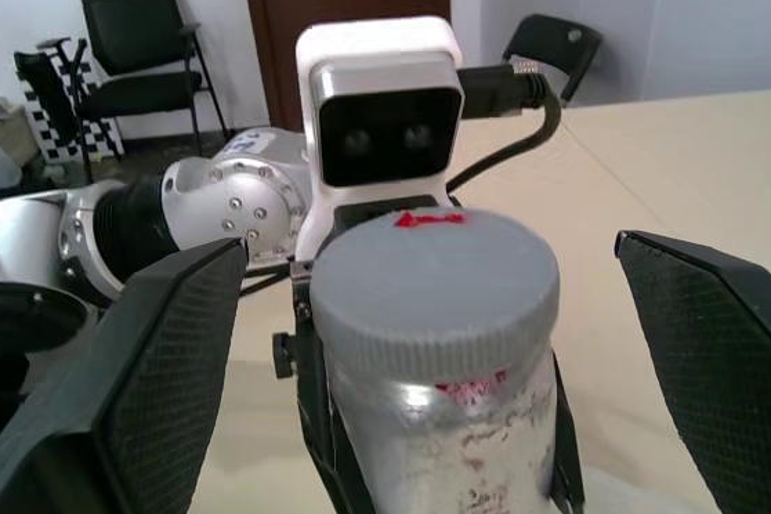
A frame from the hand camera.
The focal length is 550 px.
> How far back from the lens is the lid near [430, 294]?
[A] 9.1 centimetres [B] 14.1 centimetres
[A]
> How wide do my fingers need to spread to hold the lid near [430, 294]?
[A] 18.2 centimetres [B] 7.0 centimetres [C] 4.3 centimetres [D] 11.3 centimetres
[C]
